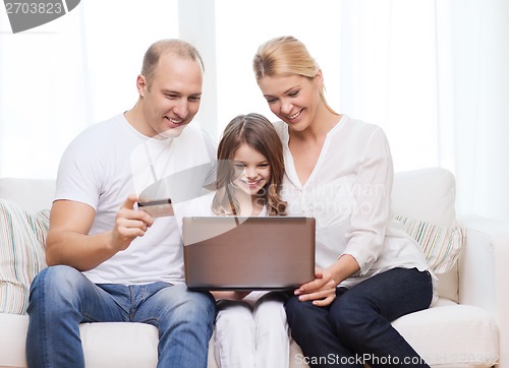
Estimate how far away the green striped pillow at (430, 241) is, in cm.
293.4
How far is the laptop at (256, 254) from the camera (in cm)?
258.3
